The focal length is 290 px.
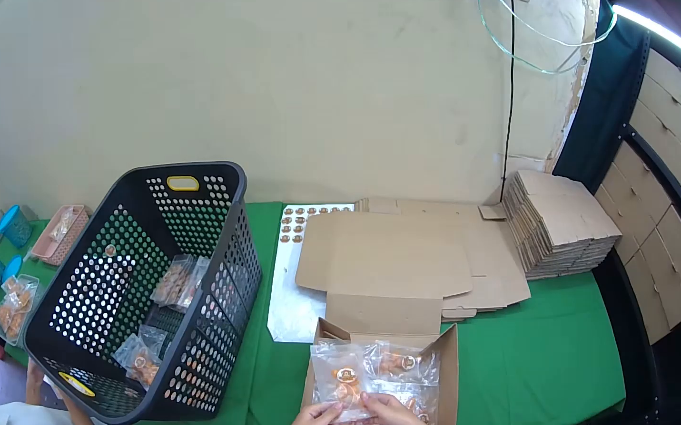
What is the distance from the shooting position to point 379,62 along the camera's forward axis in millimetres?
667

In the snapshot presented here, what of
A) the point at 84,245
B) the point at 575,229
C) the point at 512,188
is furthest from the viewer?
the point at 512,188

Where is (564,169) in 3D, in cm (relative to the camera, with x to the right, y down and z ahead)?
(87.4, -18.1, 87.4)

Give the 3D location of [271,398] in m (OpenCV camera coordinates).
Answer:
(-0.151, 0.433, 0.567)

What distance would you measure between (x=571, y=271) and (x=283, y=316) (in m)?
1.02

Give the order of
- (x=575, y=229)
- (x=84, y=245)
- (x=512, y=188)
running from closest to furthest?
(x=84, y=245), (x=575, y=229), (x=512, y=188)

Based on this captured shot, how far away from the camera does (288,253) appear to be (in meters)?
0.87

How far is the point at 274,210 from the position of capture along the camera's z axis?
0.99m

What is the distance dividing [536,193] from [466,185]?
25.9 centimetres

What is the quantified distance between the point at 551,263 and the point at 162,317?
4.049 ft

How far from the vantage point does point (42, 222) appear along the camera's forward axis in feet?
3.55

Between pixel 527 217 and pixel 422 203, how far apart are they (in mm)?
375

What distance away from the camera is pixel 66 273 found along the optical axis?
0.45m

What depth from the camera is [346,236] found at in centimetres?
87.1

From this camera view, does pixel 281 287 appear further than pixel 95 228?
Yes

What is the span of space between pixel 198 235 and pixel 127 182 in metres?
0.27

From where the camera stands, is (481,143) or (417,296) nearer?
(417,296)

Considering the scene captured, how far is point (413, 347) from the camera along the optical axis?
650 millimetres

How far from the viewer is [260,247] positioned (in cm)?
88.9

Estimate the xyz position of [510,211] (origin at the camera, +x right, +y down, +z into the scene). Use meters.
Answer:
(0.609, -0.013, 0.918)

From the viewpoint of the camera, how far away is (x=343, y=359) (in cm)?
49.9

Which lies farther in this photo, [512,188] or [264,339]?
[512,188]

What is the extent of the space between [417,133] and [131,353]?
1.03 meters
